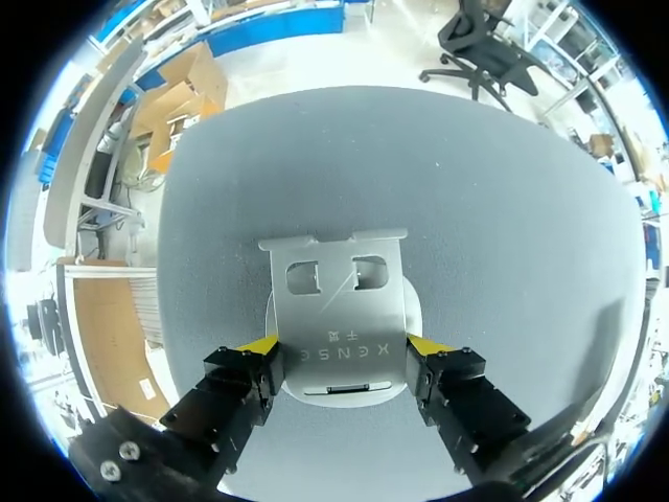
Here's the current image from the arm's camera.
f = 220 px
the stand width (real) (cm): 6.4
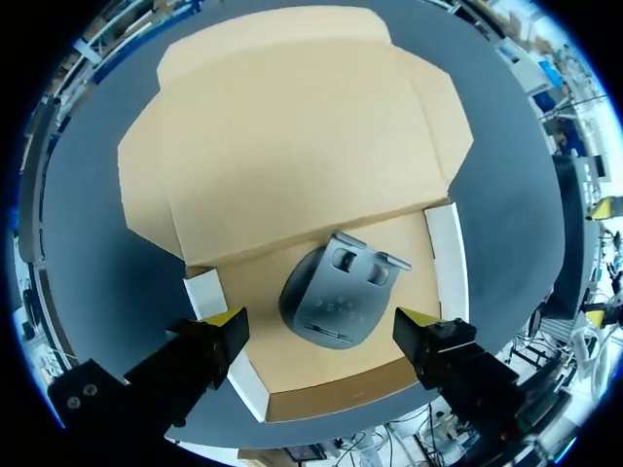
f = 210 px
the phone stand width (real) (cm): 7.9
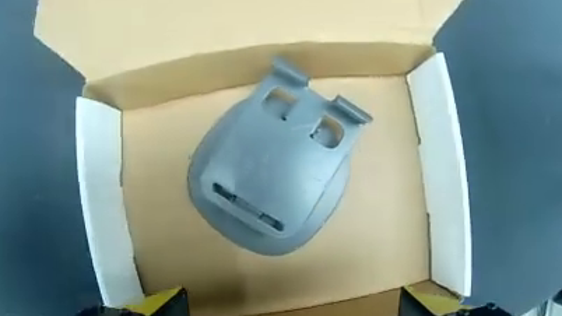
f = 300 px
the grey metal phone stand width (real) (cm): 8.6
